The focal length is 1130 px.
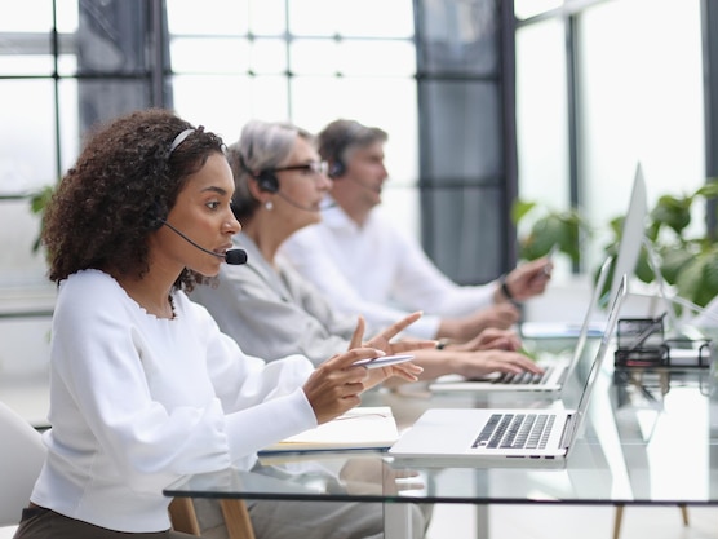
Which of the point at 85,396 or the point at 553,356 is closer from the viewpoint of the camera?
the point at 85,396

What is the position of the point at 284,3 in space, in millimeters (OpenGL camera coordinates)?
(-364, 1303, -5548)

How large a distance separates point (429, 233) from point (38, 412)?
219 centimetres

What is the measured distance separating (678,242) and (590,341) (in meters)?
1.80

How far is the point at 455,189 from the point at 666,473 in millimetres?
4527

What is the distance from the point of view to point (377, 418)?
2.02m

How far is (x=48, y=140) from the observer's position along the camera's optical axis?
206 inches

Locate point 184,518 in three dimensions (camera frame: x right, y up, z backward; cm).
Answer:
(-31, -44, -201)

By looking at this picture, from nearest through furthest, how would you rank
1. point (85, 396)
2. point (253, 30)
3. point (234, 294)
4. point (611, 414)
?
point (85, 396), point (611, 414), point (234, 294), point (253, 30)

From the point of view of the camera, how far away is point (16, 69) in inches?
202

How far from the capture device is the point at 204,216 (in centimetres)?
189

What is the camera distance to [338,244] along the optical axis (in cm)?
414

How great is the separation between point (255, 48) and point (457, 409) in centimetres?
369

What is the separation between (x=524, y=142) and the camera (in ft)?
23.2

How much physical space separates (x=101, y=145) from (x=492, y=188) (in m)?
4.38

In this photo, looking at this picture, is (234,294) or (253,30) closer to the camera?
(234,294)

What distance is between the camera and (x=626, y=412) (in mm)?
2060

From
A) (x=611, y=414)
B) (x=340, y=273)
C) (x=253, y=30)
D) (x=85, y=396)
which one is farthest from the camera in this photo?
(x=253, y=30)

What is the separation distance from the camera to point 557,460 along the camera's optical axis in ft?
5.29

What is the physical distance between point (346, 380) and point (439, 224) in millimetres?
4333

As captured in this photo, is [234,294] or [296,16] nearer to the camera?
[234,294]

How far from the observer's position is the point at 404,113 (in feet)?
19.3

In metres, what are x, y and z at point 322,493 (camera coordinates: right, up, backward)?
(-0.05, -0.30, -1.53)
